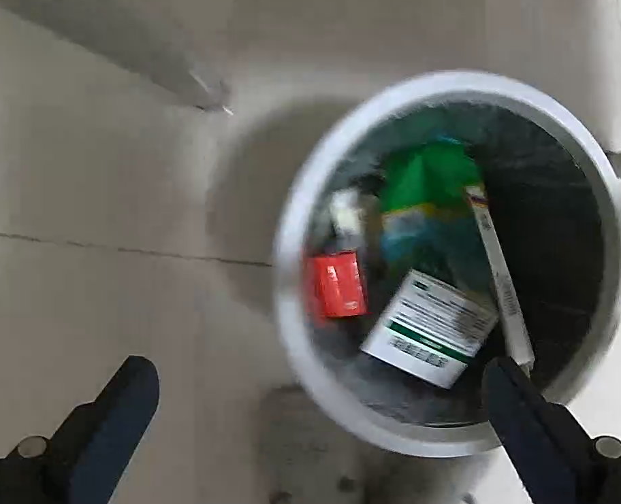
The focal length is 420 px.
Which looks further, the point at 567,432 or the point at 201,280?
the point at 201,280

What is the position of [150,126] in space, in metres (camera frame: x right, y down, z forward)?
(-0.125, -0.098, 0.300)

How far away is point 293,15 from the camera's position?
0.926ft

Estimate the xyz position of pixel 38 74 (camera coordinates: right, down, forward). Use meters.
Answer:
(-0.239, -0.153, 0.285)

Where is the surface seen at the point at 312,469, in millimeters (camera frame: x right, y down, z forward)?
(1, 202, 350)

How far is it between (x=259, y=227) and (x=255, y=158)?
5.3cm

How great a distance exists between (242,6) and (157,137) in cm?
12.2

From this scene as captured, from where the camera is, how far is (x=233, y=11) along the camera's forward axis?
279mm

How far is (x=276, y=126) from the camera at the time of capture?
11.87 inches

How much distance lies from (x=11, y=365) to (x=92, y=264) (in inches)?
5.92

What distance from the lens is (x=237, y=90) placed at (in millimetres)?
294

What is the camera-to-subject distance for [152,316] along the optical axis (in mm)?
318

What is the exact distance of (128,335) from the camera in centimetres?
31.9

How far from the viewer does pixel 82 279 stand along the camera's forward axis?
0.310 m

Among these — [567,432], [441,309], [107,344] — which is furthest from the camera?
[107,344]

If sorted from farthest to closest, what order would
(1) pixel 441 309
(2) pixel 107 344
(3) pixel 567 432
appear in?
(2) pixel 107 344, (1) pixel 441 309, (3) pixel 567 432

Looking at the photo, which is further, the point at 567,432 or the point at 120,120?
the point at 120,120

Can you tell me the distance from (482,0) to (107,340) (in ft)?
1.406

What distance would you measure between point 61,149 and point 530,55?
1.337 ft

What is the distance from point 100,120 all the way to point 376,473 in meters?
0.398

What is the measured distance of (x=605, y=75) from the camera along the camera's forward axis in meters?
0.301

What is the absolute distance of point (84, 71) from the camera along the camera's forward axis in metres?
0.288
